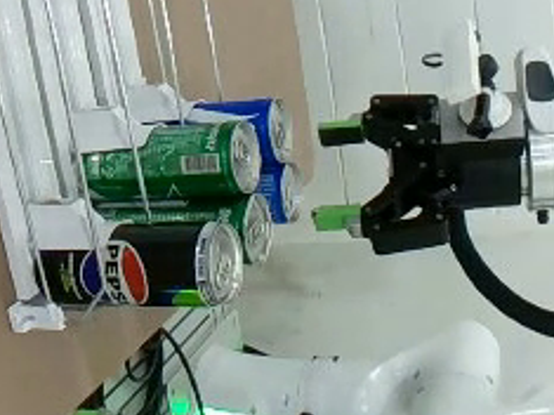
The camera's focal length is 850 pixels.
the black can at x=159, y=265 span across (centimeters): 5.2
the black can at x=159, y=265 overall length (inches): 5.5
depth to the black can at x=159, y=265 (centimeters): 53.1
